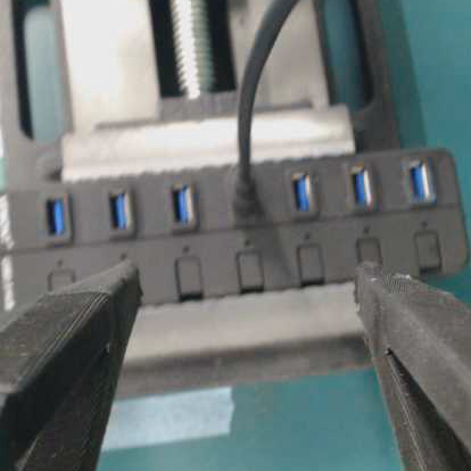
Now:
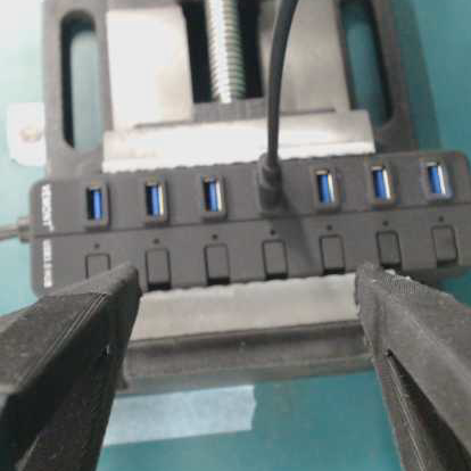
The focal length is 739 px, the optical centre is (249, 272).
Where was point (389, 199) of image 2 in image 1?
[370, 204]
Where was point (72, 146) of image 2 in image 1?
[31, 139]
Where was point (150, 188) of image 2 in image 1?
[115, 198]
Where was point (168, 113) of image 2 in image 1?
[133, 110]
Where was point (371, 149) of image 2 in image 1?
[351, 149]
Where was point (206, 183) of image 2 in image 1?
[175, 192]
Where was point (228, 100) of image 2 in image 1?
[196, 94]
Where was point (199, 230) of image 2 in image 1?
[169, 243]
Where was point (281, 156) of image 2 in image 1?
[254, 161]
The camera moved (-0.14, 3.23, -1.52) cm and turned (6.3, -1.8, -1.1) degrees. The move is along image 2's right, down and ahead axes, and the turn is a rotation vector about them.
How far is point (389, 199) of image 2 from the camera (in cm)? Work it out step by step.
In image 1: (370, 204)
Lens distortion: small
Without the rotation = (370, 204) rotated by (-6.3, 1.8, 1.1) degrees = (394, 288)
Parallax in y = 288 - 199 = 89 px
Pixels from centre = 288 - 272 = 16 px
Depth = (focal length × move down - pixels from centre × move ahead) / parallax = (739 × 3.23 - 16 × (-1.52)) / 89 = (2386.97 - (-24.32)) / 89 = 2411.29 / 89 = 27.1 cm
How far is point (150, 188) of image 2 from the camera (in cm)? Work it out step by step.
In image 1: (115, 198)
Lens distortion: small
Without the rotation = (115, 198) rotated by (-6.3, 1.8, 1.1) degrees = (140, 277)
Parallax in y = 277 - 188 = 89 px
Pixels from centre = 277 - 272 = 5 px
Depth = (focal length × move down - pixels from centre × move ahead) / parallax = (739 × 3.23 - 5 × (-1.52)) / 89 = (2386.97 - (-7.6)) / 89 = 2394.57 / 89 = 26.9 cm
